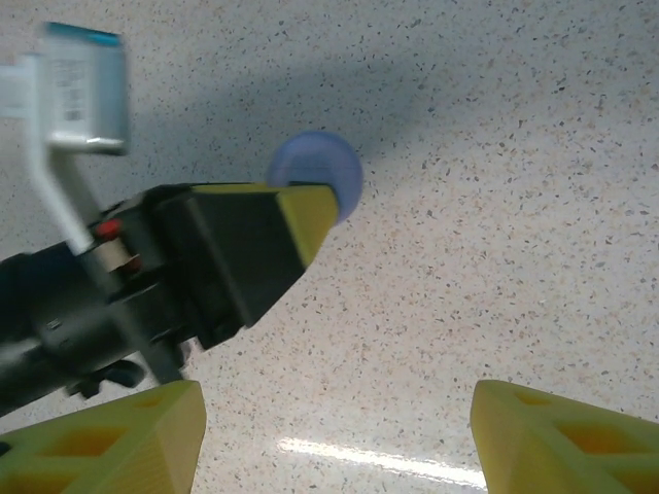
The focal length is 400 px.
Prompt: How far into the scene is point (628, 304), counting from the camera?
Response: 0.214 m

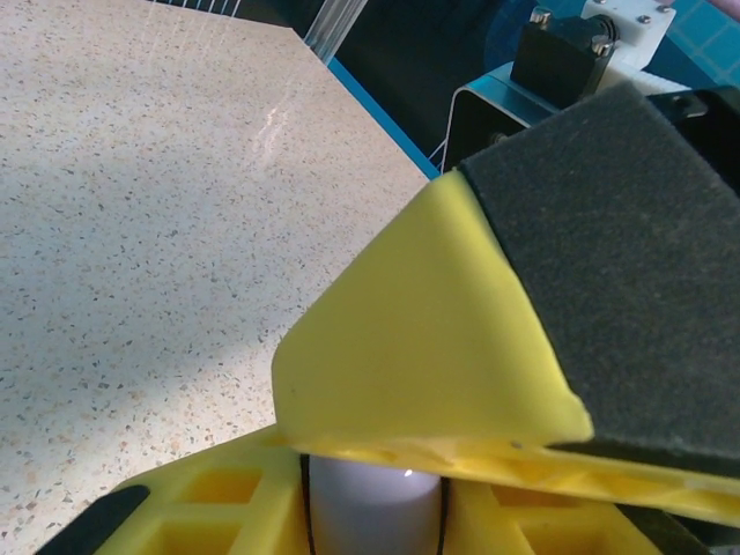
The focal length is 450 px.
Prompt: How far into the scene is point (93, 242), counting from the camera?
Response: 0.274 m

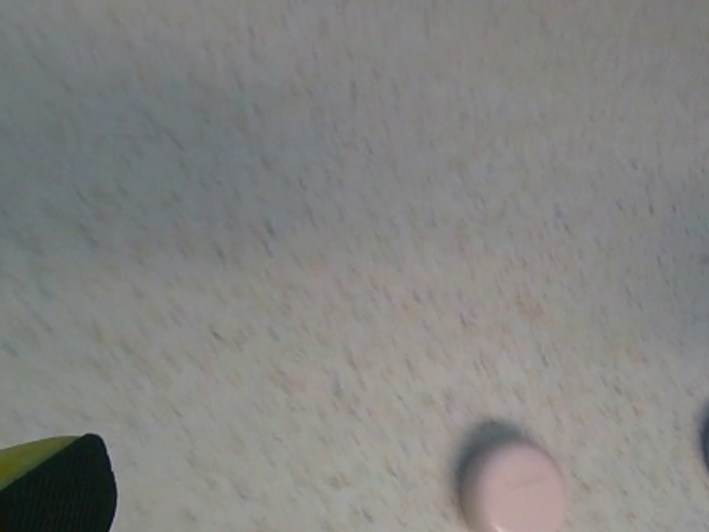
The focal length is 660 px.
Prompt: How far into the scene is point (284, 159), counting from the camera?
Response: 0.340 m

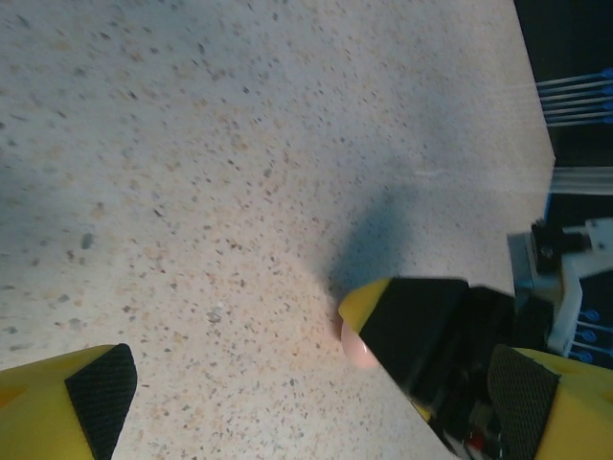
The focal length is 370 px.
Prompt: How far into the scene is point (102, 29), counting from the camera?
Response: 0.123 m

